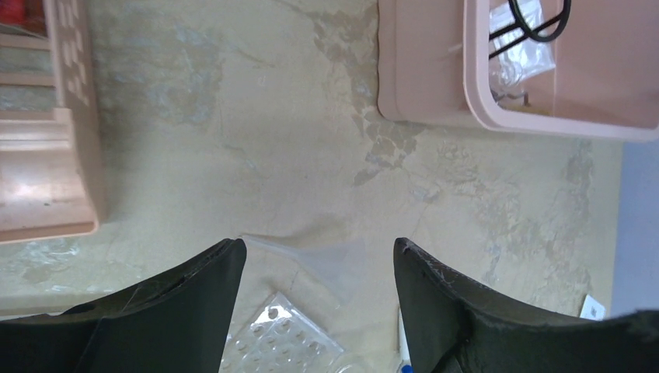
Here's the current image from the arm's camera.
[request] Along the viewing direction, how far away is the spot at x=61, y=196?
[reply] 226 millimetres.
[request] Checking: how far is the spot at x=28, y=287 from my camera right now?
[reply] 223 millimetres.
[request] Of the spot at x=417, y=329 and the spot at x=177, y=84, which lies nearer to the camera?
[reply] The spot at x=417, y=329.
[request] how about the spot at x=549, y=219, is it farther than 200 millimetres from the camera
True or false?
[reply] True.
[request] Compute the depth of the spot at x=455, y=335 in camera coordinates.
[reply] 76 millimetres.
[request] Quick sanity check: the spot at x=49, y=190 more than 500 millimetres out from the camera? True or false?
[reply] False.
[request] How much is the distance from the spot at x=49, y=190 to the spot at x=177, y=84?
[reply] 114 millimetres.
